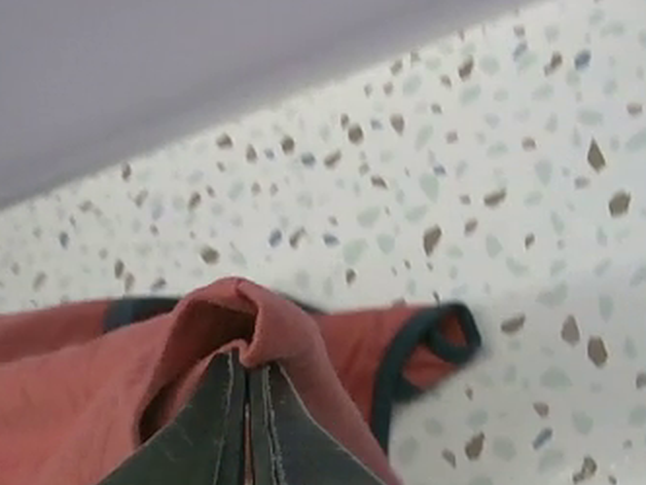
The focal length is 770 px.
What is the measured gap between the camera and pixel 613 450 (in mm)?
504

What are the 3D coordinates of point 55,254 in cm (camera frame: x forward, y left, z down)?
(82.9, 29.7, 1.3)

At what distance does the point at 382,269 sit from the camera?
2.089ft

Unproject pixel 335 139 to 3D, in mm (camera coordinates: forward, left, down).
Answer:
(720, -10, -95)

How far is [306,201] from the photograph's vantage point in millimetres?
703

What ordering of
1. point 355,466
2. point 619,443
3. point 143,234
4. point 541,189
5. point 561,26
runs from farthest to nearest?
point 143,234, point 561,26, point 541,189, point 619,443, point 355,466

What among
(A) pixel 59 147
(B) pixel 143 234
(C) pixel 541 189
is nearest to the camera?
(C) pixel 541 189

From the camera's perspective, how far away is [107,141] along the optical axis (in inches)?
33.50

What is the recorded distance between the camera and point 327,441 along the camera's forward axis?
97mm

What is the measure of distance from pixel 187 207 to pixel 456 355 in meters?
0.332

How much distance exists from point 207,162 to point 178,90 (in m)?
0.086

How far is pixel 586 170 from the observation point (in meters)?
0.598

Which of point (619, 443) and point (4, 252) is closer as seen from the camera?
point (619, 443)

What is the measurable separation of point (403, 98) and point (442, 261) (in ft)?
0.560

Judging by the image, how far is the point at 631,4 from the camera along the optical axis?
0.643 metres

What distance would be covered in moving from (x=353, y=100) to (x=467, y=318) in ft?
0.857

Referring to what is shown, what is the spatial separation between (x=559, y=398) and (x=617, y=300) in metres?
0.079

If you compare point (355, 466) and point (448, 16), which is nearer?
point (355, 466)

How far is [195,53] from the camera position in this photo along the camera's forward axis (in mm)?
755

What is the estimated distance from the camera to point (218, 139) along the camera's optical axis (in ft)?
2.587

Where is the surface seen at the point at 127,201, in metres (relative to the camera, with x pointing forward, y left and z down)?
(0.812, 0.211, -0.044)

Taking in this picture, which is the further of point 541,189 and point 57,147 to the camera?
point 57,147

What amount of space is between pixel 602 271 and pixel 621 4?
233 millimetres
